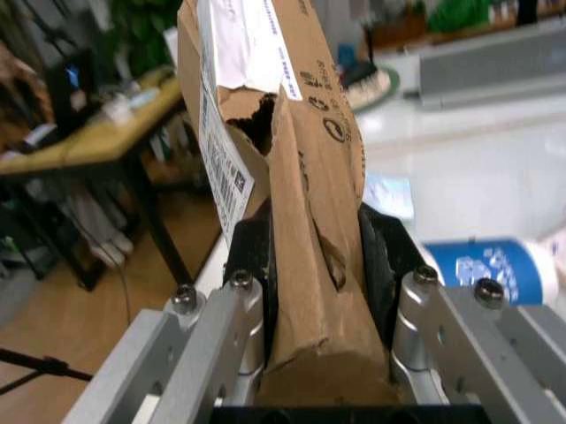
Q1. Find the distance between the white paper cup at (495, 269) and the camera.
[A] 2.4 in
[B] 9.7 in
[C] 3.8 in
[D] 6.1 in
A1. B

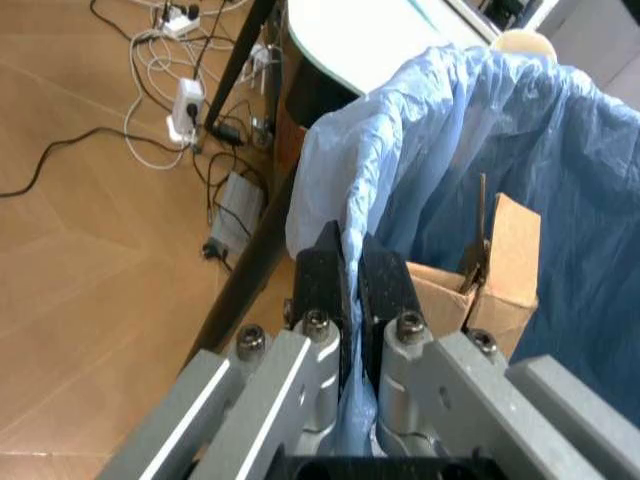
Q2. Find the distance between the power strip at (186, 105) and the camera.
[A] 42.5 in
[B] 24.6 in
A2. A

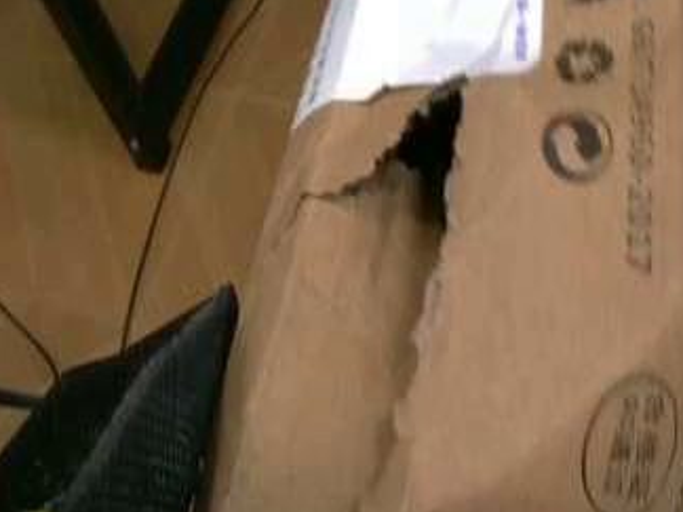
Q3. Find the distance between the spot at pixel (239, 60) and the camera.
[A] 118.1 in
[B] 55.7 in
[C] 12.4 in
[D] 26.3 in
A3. B

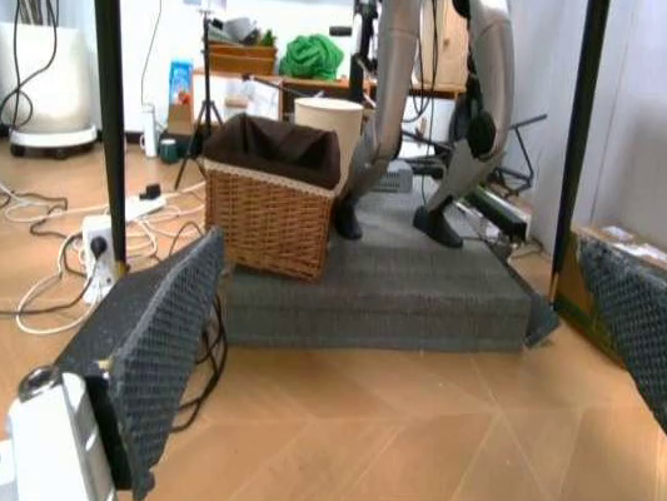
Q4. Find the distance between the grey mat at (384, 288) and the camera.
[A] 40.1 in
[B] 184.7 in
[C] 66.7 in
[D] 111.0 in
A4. A

